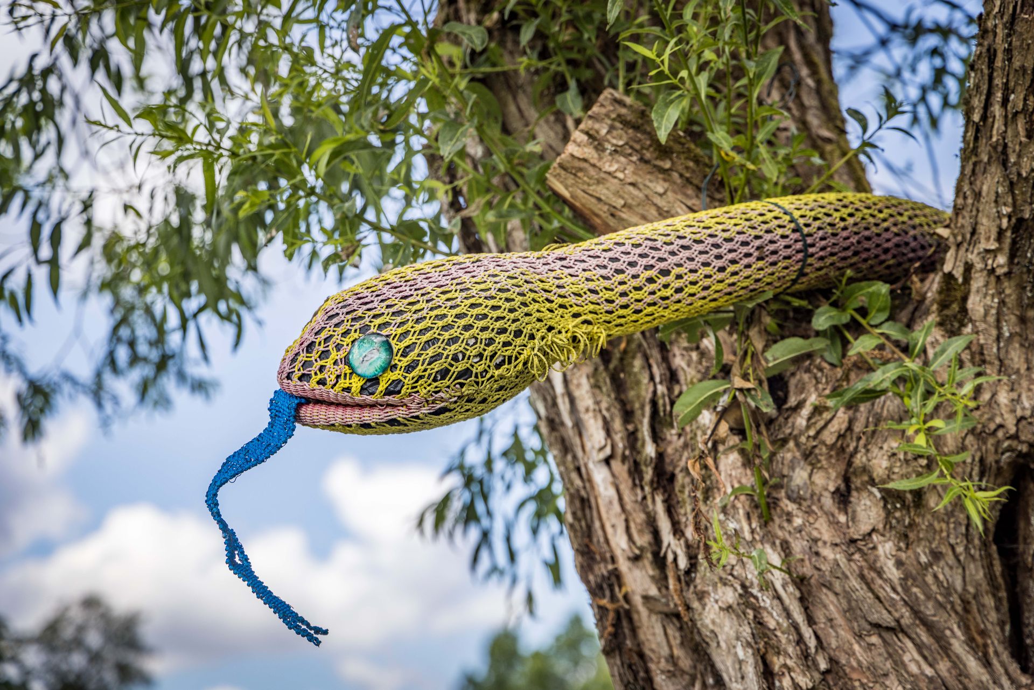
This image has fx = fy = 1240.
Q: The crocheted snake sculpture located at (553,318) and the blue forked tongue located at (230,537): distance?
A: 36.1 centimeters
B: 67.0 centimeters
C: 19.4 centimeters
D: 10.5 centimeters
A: A
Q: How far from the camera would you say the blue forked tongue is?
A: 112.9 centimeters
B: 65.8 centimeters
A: A
